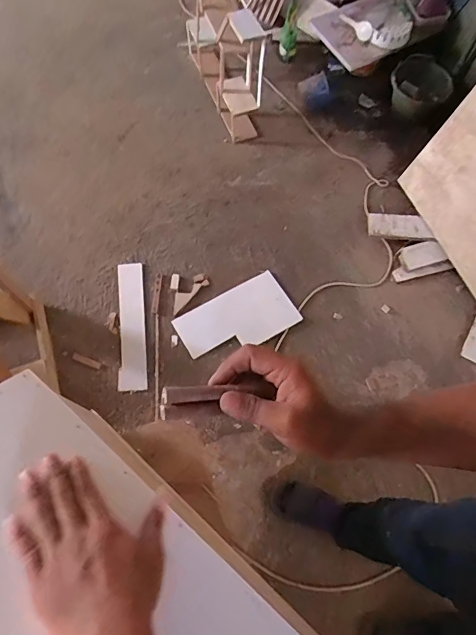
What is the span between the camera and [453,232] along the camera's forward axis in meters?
1.435

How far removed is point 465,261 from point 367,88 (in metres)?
1.041

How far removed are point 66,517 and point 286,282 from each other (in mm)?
1315

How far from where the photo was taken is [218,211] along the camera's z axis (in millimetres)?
1689

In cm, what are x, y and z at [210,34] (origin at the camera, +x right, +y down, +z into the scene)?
(-10.1, -102.7, 156.0)

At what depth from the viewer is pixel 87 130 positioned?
1804mm

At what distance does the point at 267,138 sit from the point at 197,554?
5.386 feet

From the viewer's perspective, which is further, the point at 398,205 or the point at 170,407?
the point at 398,205

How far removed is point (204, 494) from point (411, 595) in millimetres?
603

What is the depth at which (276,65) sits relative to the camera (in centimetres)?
196.0

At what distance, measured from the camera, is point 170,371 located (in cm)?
142.8

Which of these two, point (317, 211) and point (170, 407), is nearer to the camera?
point (170, 407)

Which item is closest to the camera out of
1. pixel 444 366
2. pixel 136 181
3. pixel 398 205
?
pixel 444 366

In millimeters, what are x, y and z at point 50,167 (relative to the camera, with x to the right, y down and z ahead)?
(-815, -652, 1866)

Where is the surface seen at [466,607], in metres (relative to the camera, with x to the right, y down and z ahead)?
(0.408, 0.518, 0.768)

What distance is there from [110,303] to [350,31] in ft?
4.466

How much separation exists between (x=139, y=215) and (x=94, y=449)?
4.679 ft

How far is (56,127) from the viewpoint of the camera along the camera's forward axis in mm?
1791

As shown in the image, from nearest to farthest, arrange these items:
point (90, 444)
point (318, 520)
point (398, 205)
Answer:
point (90, 444)
point (318, 520)
point (398, 205)

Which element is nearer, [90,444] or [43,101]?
[90,444]

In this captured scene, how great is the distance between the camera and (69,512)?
40.1 centimetres

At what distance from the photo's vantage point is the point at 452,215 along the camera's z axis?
1416mm

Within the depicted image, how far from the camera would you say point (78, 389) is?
1412 mm
